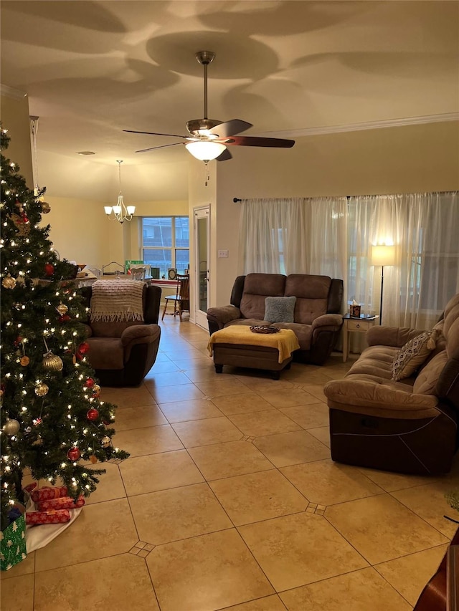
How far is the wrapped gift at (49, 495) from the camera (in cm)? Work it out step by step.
Opposite edges: (31, 497), (66, 489)
Real span: about 20.5 cm
Span in pixels = sqrt((66 - 31)^2 + (497 - 489)^2) = 36 px
Focal length: about 460 px
Distance from the camera = focal length * real span / span in pixels = 460 * 20.5 / 36 = 261.9 cm
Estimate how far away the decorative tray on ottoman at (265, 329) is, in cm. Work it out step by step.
Opposite edges: (250, 329), (280, 329)
Real span: about 33.7 cm
Span in pixels = 280 - 250 = 30 px
Distance from the camera = focal length * real span / span in pixels = 460 * 33.7 / 30 = 516.7 cm
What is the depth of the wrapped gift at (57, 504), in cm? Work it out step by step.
Opposite edges: (35, 504), (84, 502)
Real span: about 27.1 cm
Span in pixels = sqrt((84 - 35)^2 + (504 - 502)^2) = 49 px
Distance from the camera = focal length * real span / span in pixels = 460 * 27.1 / 49 = 254.4 cm
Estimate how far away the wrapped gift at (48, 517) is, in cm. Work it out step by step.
Opposite edges: (25, 519), (71, 516)
Real span: about 24.5 cm
Span in pixels = sqrt((71 - 25)^2 + (519 - 516)^2) = 46 px
Distance from the camera = focal length * real span / span in pixels = 460 * 24.5 / 46 = 245.0 cm
